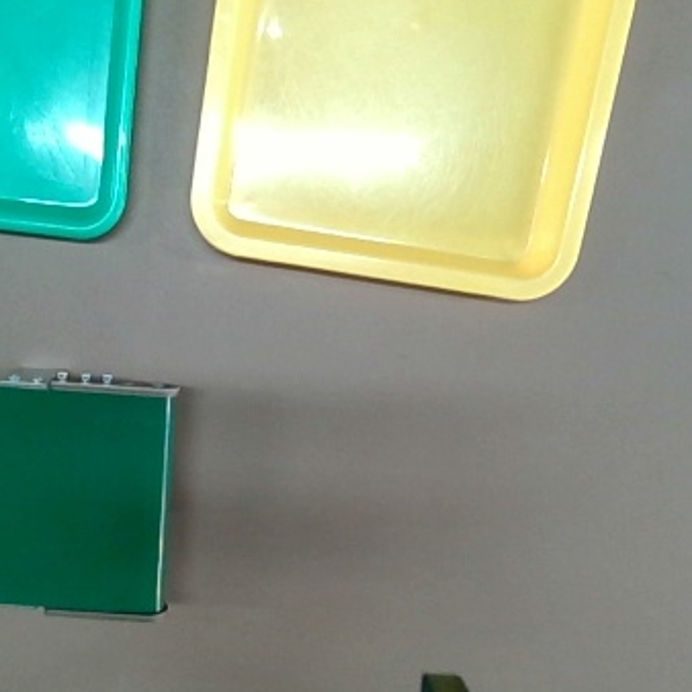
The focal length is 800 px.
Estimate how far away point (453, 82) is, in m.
0.540
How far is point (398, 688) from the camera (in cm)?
62.1
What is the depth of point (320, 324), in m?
0.568
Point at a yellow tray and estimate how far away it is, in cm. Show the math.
Pixel: (426, 95)
Edges: (210, 54), (610, 109)
Size in the image = sqrt((610 - 210)^2 + (109 - 54)^2) = 404 px
Physical size: about 26.9 cm
Distance from the camera = focal length * physical size / size in the image = 800 * 26.9 / 404 = 53.3 cm
